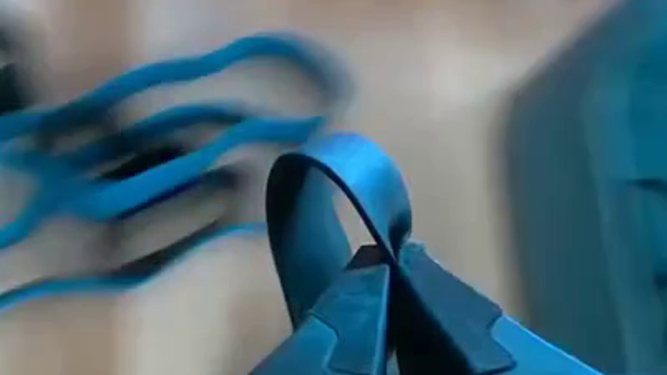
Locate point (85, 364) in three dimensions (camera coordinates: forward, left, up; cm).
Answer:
(17.5, 8.0, -5.7)

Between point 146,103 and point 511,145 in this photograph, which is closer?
point 146,103

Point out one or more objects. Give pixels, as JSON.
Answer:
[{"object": "dark rubber band", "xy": [331, 193]}]

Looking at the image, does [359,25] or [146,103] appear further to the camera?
[359,25]

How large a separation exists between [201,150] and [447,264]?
0.115 metres

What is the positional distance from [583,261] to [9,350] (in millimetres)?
190

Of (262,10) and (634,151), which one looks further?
(634,151)

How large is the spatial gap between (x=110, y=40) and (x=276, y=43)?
0.062 meters

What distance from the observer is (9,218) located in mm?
176

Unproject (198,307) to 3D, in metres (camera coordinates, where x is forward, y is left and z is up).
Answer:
(0.192, 0.048, -0.042)

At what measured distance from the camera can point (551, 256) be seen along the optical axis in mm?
204

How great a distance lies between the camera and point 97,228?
0.608ft

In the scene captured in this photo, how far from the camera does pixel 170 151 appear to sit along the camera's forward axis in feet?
0.585

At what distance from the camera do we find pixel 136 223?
186 millimetres

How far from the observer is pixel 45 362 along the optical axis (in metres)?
0.172

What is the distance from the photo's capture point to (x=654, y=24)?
0.529ft

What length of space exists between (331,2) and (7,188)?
149mm

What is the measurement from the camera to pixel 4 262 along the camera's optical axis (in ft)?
0.568
